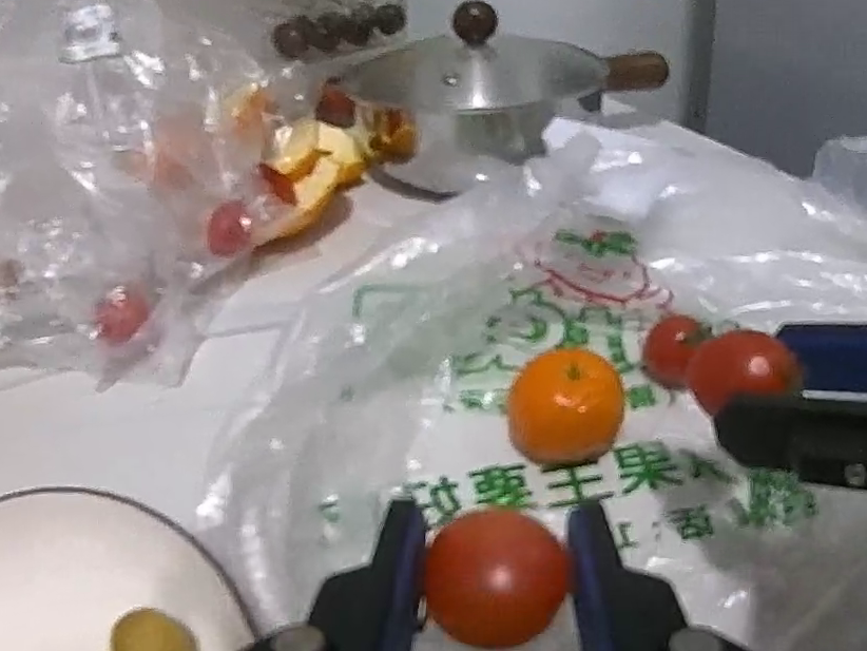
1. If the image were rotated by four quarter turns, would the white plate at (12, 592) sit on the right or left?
left
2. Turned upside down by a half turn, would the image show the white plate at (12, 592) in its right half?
yes
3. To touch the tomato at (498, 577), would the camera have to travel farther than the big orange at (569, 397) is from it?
no
